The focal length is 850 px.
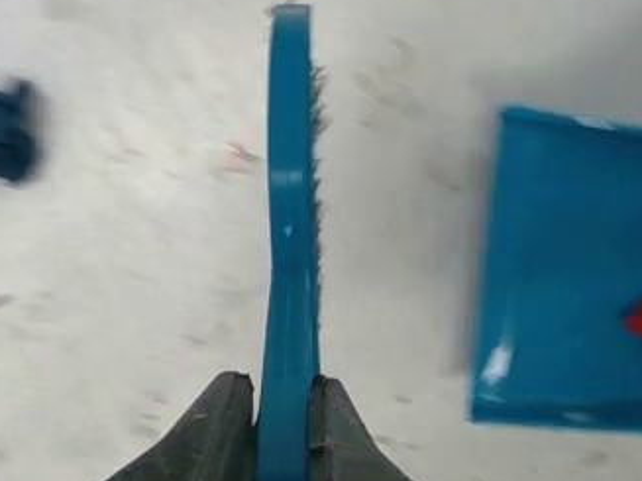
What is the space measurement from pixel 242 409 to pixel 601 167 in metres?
0.264

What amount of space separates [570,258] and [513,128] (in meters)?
0.058

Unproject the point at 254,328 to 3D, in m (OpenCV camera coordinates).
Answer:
(-0.029, 0.040, 0.375)

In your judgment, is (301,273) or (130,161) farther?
(130,161)

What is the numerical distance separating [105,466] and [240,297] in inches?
3.98

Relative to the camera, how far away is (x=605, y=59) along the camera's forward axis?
14.24 inches

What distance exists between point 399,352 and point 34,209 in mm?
171

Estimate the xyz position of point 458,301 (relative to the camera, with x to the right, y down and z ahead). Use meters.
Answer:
(0.060, 0.027, 0.374)

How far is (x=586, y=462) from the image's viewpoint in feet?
1.260

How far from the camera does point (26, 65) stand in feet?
1.180

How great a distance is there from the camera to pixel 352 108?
0.363 meters

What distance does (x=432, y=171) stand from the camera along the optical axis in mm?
367

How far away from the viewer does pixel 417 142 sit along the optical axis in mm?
365

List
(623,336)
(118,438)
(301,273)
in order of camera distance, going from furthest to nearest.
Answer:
(118,438) > (623,336) > (301,273)

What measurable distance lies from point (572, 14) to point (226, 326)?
0.197 meters

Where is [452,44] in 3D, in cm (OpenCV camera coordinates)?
(5.5, -8.1, 36.0)

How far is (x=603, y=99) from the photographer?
0.364m

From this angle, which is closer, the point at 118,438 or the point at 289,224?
the point at 289,224

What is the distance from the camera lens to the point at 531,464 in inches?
15.10

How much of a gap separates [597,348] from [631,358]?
15 mm

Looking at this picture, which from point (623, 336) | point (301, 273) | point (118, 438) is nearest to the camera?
point (301, 273)

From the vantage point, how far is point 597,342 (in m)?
0.357

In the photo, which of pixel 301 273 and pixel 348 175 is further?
pixel 348 175
